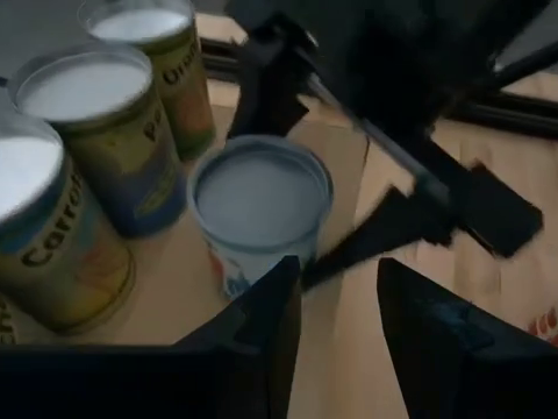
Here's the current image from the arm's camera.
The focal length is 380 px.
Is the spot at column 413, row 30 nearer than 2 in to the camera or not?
No
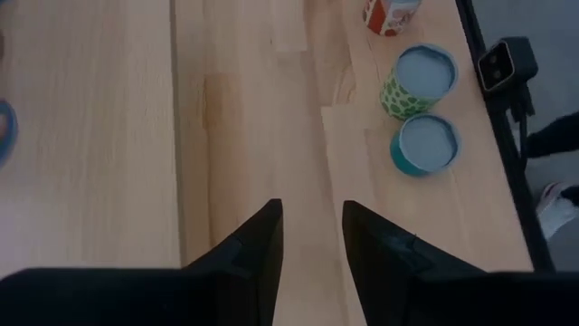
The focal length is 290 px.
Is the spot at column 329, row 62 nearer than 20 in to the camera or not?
Yes
